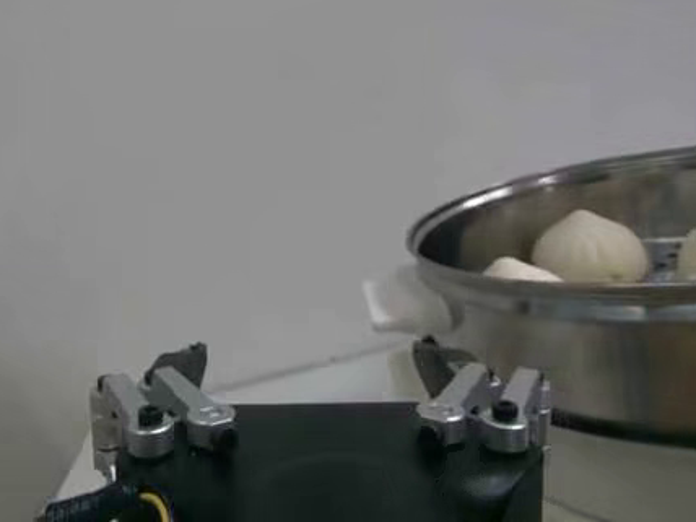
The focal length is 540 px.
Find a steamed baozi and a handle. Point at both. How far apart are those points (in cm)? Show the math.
Steamed baozi: pixel (591, 251), depth ≈ 37.9 cm
Handle: pixel (405, 304), depth ≈ 31.9 cm
Gap across the image ≈ 15.0 cm
Depth gap = 37.9 − 31.9 = 6.0 cm
Distance = √(gap across the image² + depth gap²) = √(15.0² + 6.0²) = 16.2 cm
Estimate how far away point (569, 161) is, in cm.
68.0
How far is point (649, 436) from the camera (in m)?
0.228
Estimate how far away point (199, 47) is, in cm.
62.0
